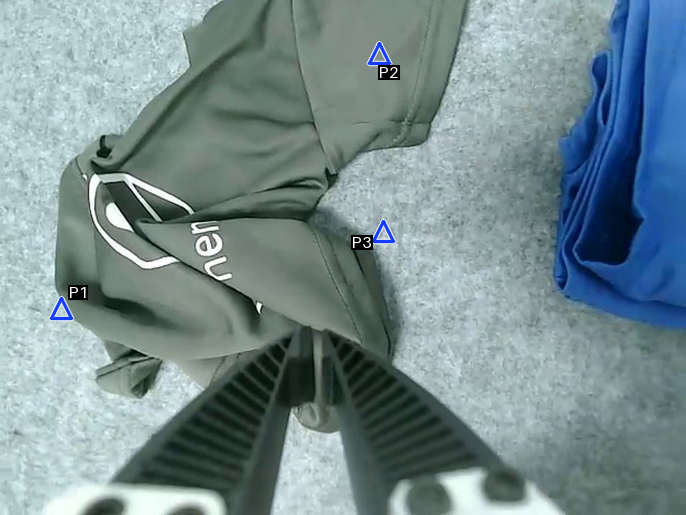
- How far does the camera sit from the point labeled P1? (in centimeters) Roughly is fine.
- Approximately 26 centimetres.
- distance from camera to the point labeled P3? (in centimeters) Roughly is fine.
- Approximately 24 centimetres.
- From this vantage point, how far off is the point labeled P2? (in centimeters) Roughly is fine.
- Approximately 22 centimetres.
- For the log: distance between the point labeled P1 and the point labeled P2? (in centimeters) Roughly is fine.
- Approximately 21 centimetres.
